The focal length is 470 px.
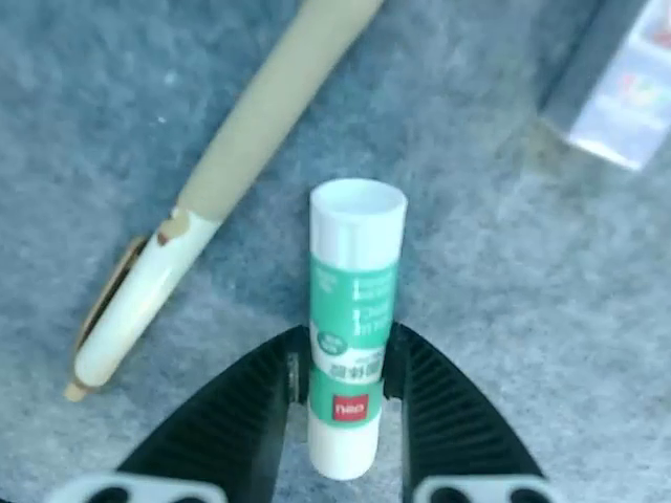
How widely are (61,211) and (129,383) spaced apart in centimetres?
5.5

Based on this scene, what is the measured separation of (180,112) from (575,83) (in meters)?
0.078

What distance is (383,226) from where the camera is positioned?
9.1cm

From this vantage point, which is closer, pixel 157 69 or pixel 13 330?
pixel 157 69

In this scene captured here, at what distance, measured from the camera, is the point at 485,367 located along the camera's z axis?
0.430 feet

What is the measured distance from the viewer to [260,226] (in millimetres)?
112

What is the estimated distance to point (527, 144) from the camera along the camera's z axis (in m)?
0.100

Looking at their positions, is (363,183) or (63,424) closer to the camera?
(363,183)

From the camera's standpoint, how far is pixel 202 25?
91mm

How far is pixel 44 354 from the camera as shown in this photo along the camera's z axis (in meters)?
0.134

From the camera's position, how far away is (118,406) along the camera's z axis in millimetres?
144

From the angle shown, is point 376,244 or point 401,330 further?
point 401,330

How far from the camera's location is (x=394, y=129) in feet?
0.326

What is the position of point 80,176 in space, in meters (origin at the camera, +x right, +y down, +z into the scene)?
(-0.060, -0.017, 0.107)

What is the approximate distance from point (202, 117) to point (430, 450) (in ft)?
0.260

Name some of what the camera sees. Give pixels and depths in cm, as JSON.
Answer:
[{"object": "glue stick", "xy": [355, 315], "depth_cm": 10.1}]

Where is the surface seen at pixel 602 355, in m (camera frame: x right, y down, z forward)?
(0.069, 0.028, 0.128)

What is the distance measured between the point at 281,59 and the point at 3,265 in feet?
0.296
